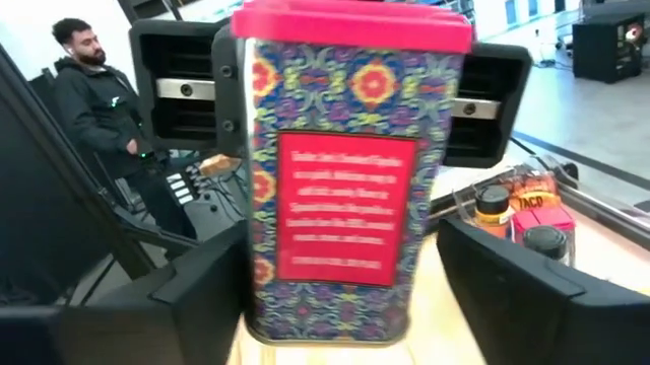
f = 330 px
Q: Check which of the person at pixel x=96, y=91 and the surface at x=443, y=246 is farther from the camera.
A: The person at pixel x=96, y=91
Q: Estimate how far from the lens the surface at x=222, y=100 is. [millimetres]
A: 148 mm
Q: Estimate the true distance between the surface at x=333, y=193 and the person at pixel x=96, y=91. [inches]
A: 71.8 in
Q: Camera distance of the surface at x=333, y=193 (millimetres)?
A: 73 mm
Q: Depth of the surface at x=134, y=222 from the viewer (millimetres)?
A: 528 mm
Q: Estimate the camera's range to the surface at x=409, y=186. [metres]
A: 0.073 m
